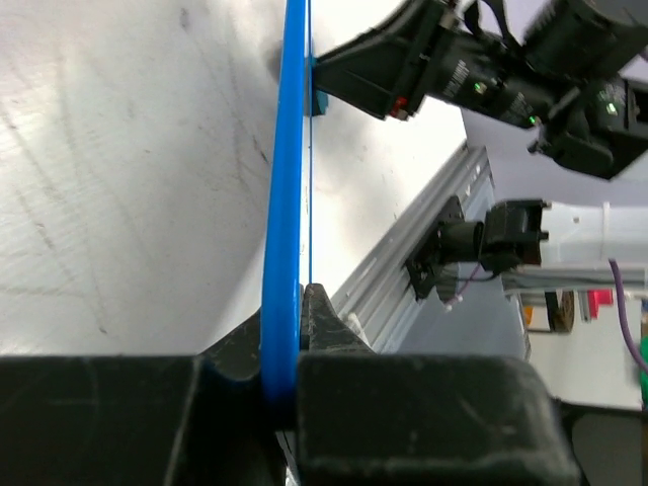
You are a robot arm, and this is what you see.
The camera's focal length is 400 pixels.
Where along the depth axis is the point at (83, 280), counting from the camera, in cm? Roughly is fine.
roughly 23 cm
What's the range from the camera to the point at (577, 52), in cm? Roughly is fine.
roughly 28 cm
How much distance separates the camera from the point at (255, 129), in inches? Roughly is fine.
roughly 13 in
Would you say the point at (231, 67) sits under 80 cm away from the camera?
yes
